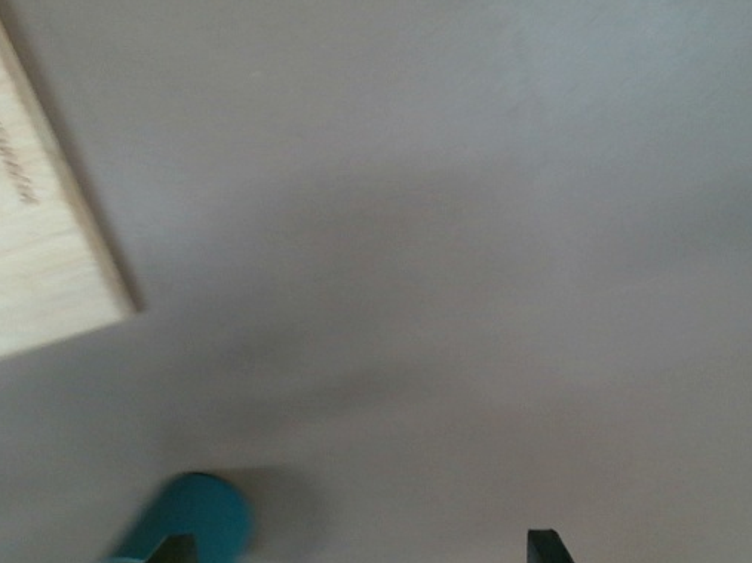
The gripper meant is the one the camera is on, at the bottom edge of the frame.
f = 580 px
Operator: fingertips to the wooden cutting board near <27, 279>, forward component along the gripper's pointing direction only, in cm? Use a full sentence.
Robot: The approach depth from the fingertips to the wooden cutting board near <27, 279> is about 21.6 cm.
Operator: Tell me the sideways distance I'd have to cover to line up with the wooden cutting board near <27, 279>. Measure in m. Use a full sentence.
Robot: Measured sideways from the fingers, the position of the wooden cutting board near <27, 279> is 0.229 m left.
